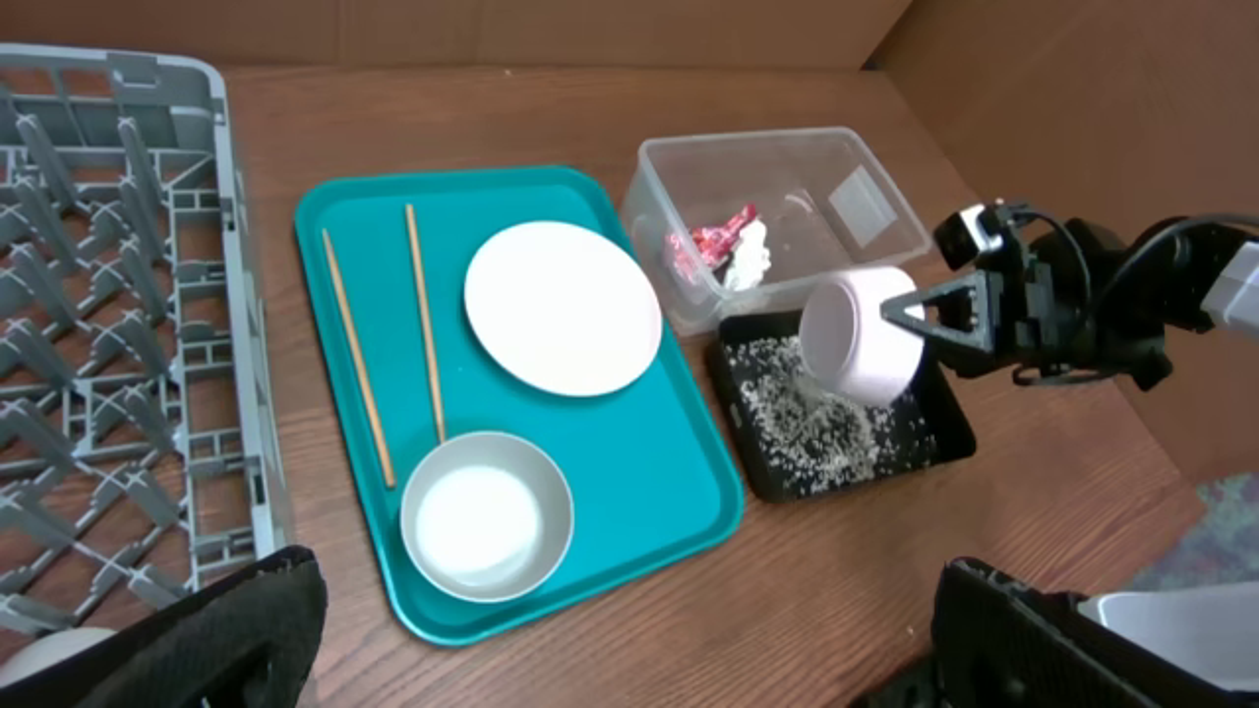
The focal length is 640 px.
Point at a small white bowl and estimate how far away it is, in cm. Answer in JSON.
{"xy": [486, 498], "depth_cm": 48.9}
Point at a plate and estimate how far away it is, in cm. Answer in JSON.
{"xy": [561, 305], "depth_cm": 59.9}
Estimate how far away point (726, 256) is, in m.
0.692
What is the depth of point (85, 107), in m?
0.466
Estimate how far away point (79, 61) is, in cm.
43.9
